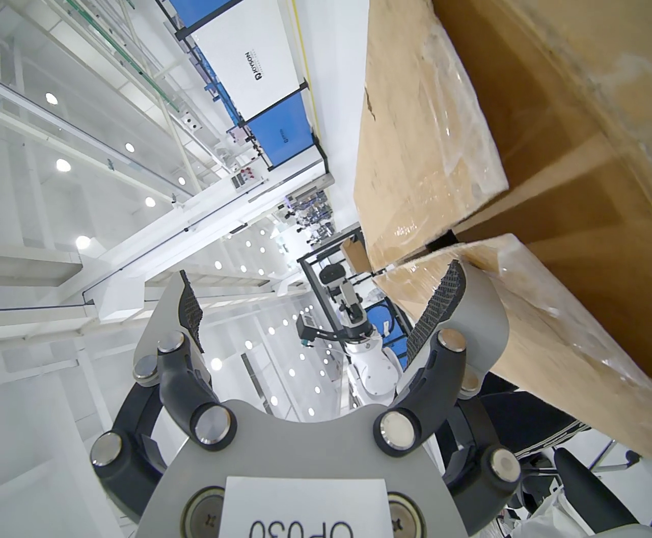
### What distance is pixel x=293, y=84 from the camera at?
1: 3.3 m
2: 2.3 m
1

### How far back from the lens is pixel x=253, y=106?
1: 3.4 m
2: 1.6 m
3: 7.0 m
1

### How far back is pixel x=279, y=98 relative to pixel x=240, y=41, as seen by the camera?
1: 1.6 m
2: 4.1 m
3: 2.5 m
4: 1.0 m
4

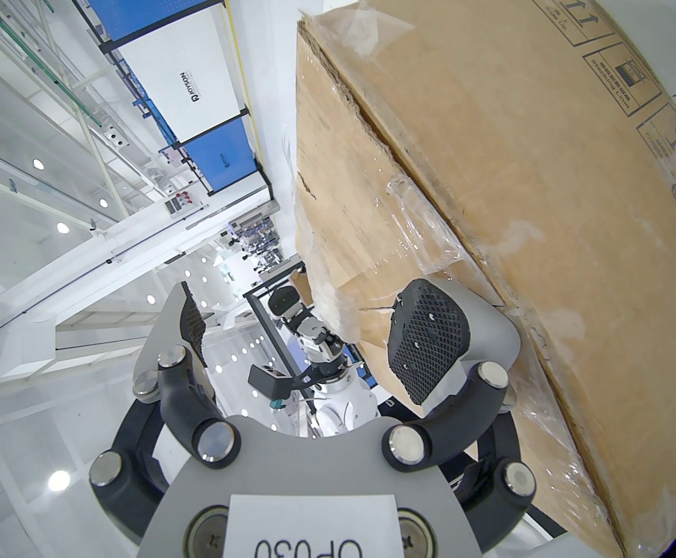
### What distance is pixel x=185, y=89 from the camera at?
1: 4.7 m
2: 2.7 m
3: 8.3 m
4: 14.5 m
2

### How far back from the lens is pixel x=338, y=428?
1: 0.2 m
2: 0.4 m
2

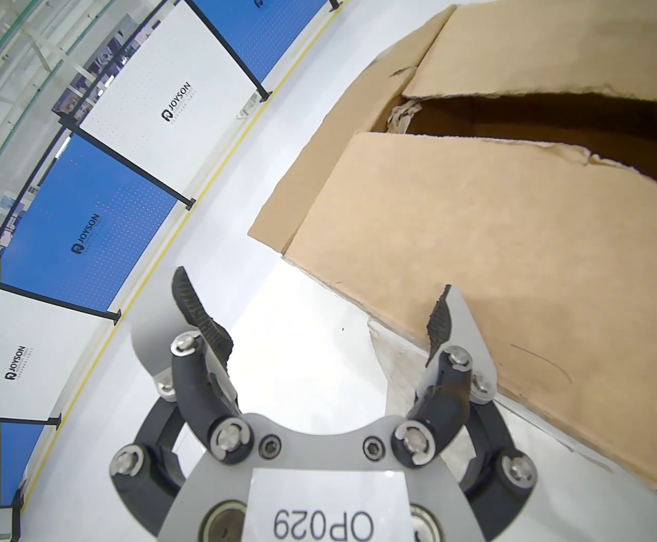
### What distance is pixel x=62, y=251 from the camera at?
1: 2.0 m
2: 4.0 m
1

### How far back from the lens is pixel x=160, y=94?
1: 3.3 m
2: 2.0 m
2

